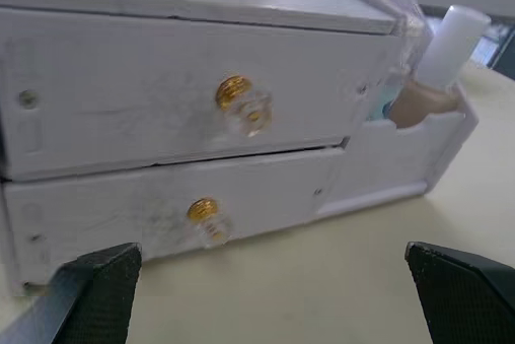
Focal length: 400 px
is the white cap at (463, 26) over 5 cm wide No.
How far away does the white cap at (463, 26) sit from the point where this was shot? 22.4 cm.
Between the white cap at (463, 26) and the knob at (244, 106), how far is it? 16.2 cm.
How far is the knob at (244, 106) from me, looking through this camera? 14.5 cm.
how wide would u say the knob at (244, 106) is 1.8 cm.
